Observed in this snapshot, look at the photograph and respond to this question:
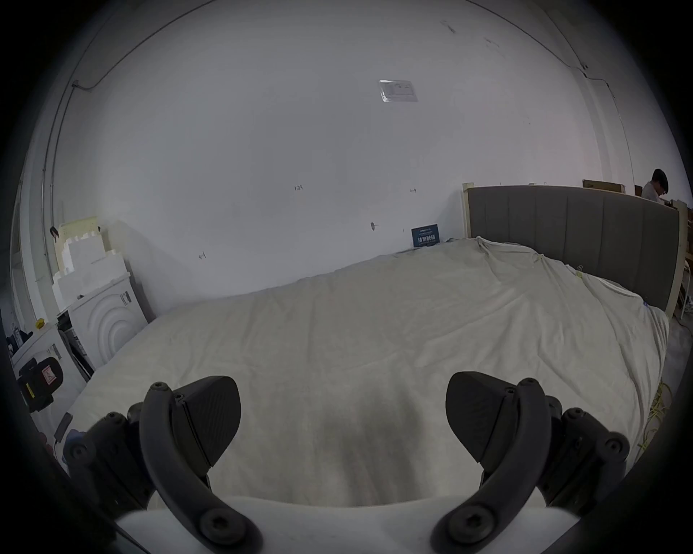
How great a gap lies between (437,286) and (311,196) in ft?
2.452

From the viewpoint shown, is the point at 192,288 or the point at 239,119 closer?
the point at 239,119

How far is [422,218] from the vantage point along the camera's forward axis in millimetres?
1110

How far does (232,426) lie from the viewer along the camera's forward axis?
0.226 feet

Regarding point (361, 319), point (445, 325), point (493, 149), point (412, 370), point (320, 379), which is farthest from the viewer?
point (493, 149)

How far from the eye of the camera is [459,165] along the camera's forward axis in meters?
1.027

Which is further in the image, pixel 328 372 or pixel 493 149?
pixel 493 149

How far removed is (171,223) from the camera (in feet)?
2.962

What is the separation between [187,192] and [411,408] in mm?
1358

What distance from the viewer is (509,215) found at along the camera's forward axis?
0.721 meters

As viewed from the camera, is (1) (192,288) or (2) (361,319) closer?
(2) (361,319)

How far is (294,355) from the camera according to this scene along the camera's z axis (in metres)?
0.461

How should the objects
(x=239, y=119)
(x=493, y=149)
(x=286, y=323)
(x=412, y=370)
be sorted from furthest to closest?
(x=493, y=149) → (x=239, y=119) → (x=286, y=323) → (x=412, y=370)

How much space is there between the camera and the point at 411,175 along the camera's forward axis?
1024mm

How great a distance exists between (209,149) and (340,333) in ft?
3.833

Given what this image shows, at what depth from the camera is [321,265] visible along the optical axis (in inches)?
43.71

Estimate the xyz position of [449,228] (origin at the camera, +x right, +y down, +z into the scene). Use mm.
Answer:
(634, -305, 1150)

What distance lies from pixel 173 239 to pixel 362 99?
4.453 ft

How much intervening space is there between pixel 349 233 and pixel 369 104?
0.757 meters

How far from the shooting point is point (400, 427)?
0.251 metres

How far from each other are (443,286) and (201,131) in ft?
4.698

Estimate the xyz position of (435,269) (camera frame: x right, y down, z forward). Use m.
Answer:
(0.343, -0.030, 0.747)

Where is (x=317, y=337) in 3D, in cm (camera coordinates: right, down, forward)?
(-7.5, 15.5, 51.2)
